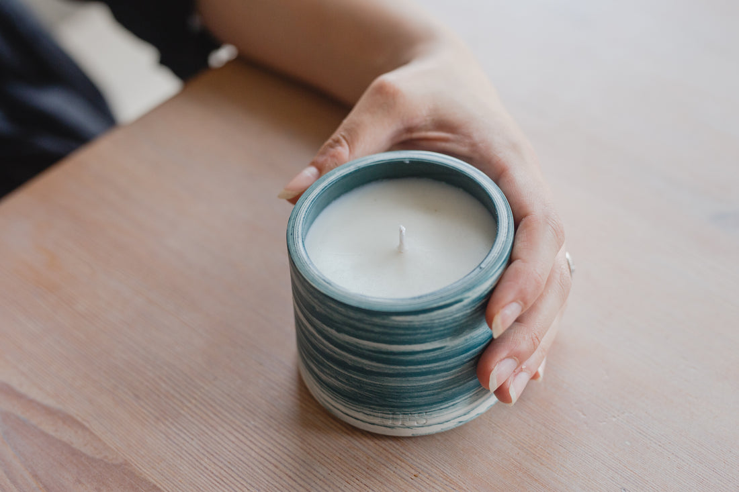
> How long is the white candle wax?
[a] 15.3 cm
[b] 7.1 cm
[b]
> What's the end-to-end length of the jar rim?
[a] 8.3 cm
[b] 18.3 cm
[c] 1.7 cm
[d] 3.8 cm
[a]
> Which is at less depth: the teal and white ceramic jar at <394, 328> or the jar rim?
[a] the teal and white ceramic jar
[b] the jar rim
[a]
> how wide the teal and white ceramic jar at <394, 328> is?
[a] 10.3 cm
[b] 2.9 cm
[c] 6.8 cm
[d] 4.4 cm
[c]
